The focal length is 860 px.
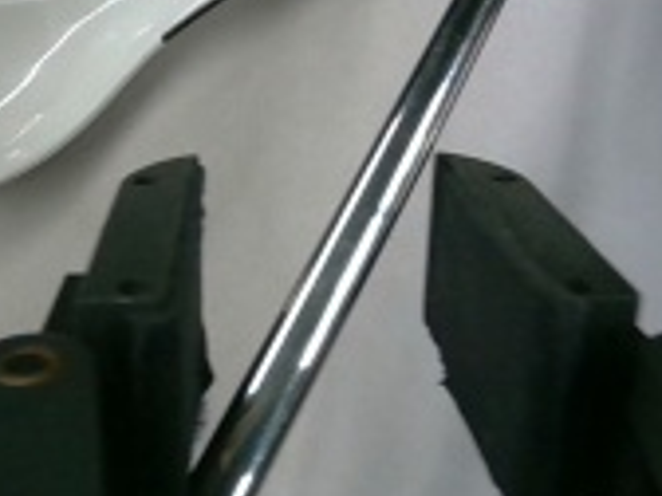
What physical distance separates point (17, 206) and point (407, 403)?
0.284 ft

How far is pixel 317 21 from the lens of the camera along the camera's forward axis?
0.180 meters

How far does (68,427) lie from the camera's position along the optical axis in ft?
0.206

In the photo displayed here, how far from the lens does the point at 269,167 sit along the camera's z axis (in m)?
0.173

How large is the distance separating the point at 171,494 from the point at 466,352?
3.5 cm

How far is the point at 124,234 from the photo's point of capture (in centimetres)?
8.4

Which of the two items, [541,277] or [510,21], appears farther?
[510,21]

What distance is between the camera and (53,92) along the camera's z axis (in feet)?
0.544

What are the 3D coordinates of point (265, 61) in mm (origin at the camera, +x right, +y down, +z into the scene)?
(-14, -40, 178)

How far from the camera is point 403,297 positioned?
166mm

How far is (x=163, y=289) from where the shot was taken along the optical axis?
7.4 cm

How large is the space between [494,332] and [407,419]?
0.078 m

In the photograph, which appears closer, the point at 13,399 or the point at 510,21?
the point at 13,399

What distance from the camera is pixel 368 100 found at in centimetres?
17.6

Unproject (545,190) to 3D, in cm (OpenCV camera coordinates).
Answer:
(4.1, -1.2, 17.1)

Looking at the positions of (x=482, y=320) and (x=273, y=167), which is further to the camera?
(x=273, y=167)

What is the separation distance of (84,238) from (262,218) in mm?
36
